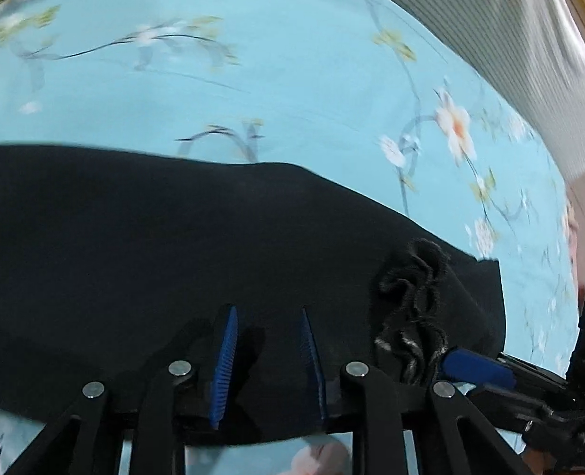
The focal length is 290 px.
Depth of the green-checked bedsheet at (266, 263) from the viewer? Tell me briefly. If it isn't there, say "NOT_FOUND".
NOT_FOUND
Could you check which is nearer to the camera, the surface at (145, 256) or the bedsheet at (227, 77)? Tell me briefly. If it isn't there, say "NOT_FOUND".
I'd say the surface at (145, 256).
